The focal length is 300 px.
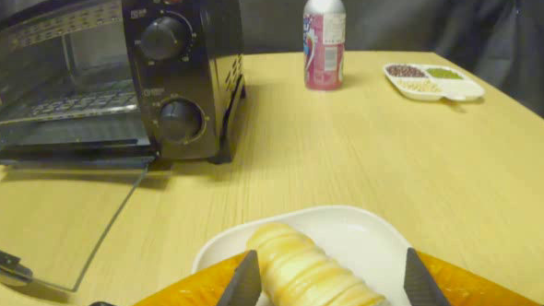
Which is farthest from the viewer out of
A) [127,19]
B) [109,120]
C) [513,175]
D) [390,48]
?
[390,48]

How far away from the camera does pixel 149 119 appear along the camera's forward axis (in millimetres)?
264

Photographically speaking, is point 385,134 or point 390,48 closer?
point 385,134

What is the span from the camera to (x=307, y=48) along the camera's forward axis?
1.479ft

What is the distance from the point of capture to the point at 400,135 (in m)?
0.337

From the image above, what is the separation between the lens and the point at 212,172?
0.998 ft

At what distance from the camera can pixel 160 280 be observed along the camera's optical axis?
19.2 centimetres

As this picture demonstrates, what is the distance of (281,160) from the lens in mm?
316

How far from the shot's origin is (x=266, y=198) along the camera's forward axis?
0.265 metres

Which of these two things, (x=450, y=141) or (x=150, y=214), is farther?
(x=450, y=141)

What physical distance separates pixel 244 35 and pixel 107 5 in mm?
528

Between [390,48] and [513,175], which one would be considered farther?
[390,48]

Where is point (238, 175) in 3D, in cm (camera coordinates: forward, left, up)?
(29.8, 3.4, -2.5)

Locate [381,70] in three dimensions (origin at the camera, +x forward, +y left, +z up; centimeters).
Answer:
(56.9, -21.9, 19.6)

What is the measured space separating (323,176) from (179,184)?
14.2cm

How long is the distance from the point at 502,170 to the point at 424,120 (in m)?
0.143

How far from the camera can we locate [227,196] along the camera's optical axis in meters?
0.272

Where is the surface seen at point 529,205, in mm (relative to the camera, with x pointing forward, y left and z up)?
(200, -232, -62)

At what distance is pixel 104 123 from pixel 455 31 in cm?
85.1

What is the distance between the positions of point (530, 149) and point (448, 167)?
140 millimetres

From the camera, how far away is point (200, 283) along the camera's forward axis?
118 millimetres

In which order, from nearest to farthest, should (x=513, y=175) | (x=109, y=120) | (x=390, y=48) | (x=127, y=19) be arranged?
(x=127, y=19)
(x=513, y=175)
(x=109, y=120)
(x=390, y=48)

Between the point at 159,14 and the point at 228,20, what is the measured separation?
5.04 inches
